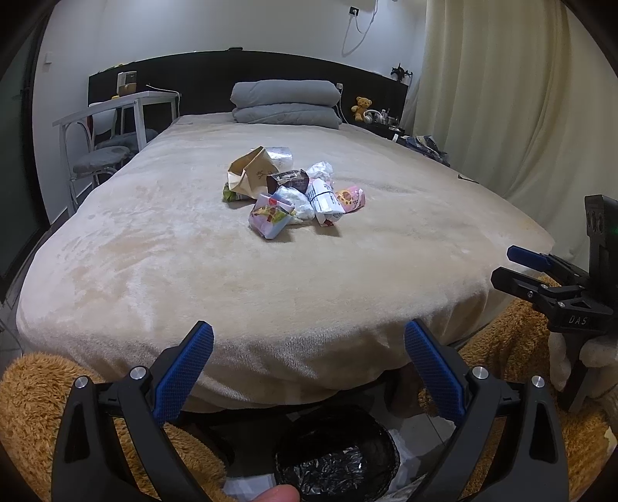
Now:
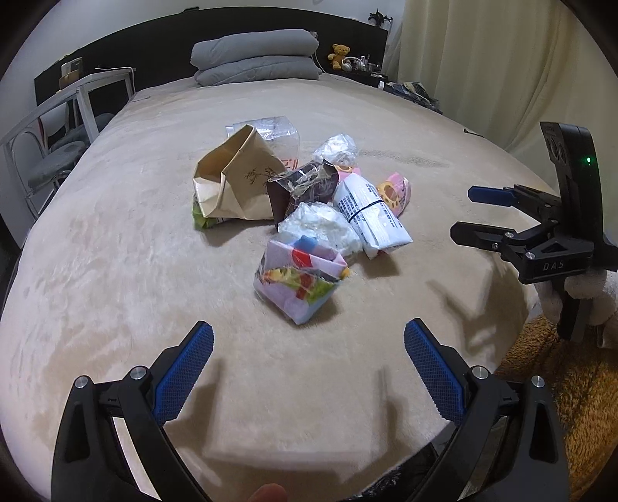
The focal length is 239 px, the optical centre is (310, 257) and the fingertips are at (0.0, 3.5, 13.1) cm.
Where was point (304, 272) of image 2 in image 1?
[272, 207]
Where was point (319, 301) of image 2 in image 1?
[279, 225]
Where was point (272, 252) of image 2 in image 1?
[260, 199]
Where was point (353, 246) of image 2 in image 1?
[308, 212]
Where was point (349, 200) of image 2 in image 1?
[312, 192]
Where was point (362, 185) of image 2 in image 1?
[321, 184]
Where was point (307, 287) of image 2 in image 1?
[272, 214]
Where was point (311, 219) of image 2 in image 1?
[284, 192]
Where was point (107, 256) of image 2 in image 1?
[163, 207]
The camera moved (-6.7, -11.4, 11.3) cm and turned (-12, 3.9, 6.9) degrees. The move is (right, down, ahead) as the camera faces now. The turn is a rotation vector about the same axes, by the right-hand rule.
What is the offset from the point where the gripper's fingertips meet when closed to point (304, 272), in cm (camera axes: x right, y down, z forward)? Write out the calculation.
Same point in image 1: (272, 207)
Lens distortion: small
Without the rotation = (272, 207) rotated by (12, -3.9, -6.9) degrees = (242, 157)
Shift in y = 157 - 272 = -115 px
Pixels from centre = 157 - 257 = -100 px
Depth = (focal length * move down - pixels from centre * move ahead) / shift = (239 * (-11.4) - (-100) * 11.3) / (-115) = (-2724.6 - (-1130)) / (-115) = -1594.6 / (-115) = 13.9 cm
Right of the camera = (x - centre x) * depth / focal length = (304 - 310) * 13.9 / 239 = -0.3 cm
Down from the camera = (y - centre y) * depth / focal length = (272 - 257) * 13.9 / 239 = 0.9 cm
From the fingertips = (right, down, depth) - fingertips = (-0.3, 0.9, 13.9) - (0.0, 3.5, 13.1) = (-0.3, -2.6, 0.8) cm
Would closing now pinch that exact spot? no
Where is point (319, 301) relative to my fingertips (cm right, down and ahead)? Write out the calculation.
Same point in image 1: (279, 225)
Lens distortion: small
Without the rotation = (279, 225) rotated by (12, -3.9, -6.9) degrees = (253, 176)
Shift in y = 176 - 301 = -125 px
Pixels from centre = 176 - 257 = -81 px
Depth = (focal length * move down - pixels from centre * move ahead) / shift = (239 * (-11.4) - (-81) * 11.3) / (-125) = (-2724.6 - (-915.3)) / (-125) = -1809.3 / (-125) = 14.5 cm
Right of the camera = (x - centre x) * depth / focal length = (319 - 310) * 14.5 / 239 = 0.5 cm
Down from the camera = (y - centre y) * depth / focal length = (301 - 257) * 14.5 / 239 = 2.7 cm
From the fingertips = (right, down, depth) - fingertips = (0.5, 2.7, 14.5) - (0.0, 3.5, 13.1) = (0.5, -0.8, 1.4) cm
Would closing now pinch that exact spot? no
